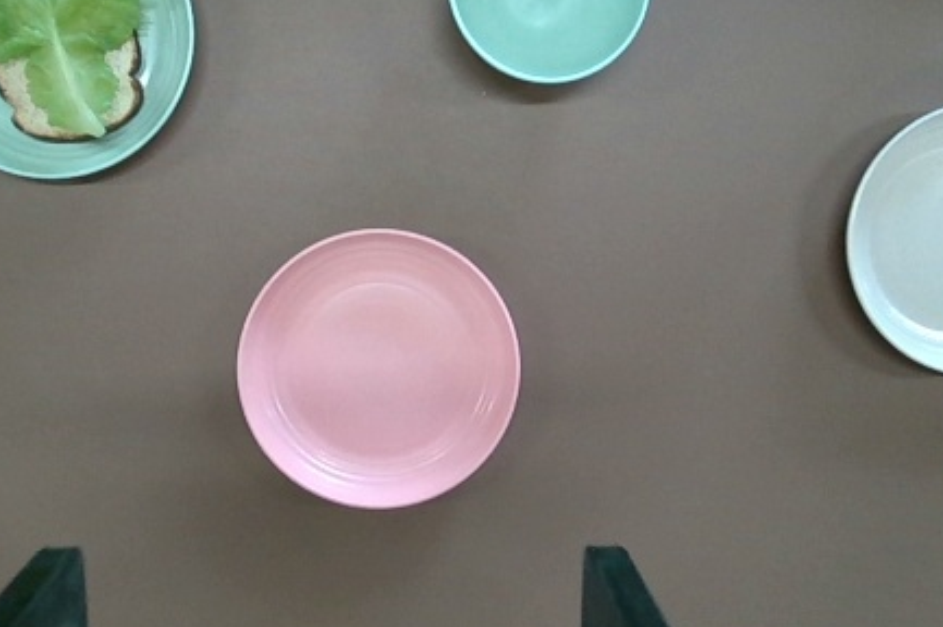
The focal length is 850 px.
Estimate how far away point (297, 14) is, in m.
0.608
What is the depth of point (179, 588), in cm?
62.1
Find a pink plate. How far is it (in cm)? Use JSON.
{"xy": [380, 345], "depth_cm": 61.6}
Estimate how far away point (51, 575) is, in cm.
13.7
